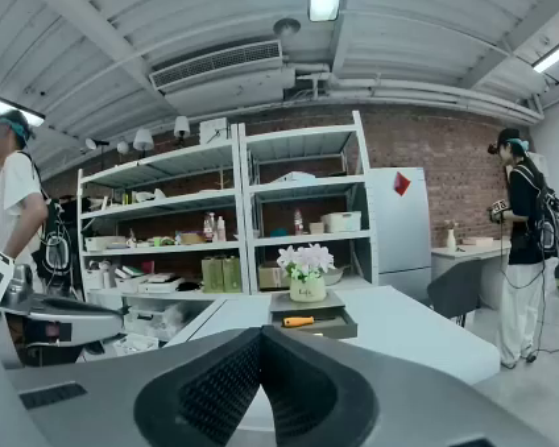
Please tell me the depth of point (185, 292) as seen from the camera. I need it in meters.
1.537 m
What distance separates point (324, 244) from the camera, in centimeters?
206.5 cm
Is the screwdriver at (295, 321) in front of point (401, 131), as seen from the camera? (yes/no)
yes
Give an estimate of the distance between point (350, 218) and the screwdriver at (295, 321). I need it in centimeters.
108.9 cm
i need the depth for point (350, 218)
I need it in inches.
57.9 in
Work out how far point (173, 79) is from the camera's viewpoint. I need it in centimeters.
153.9 cm
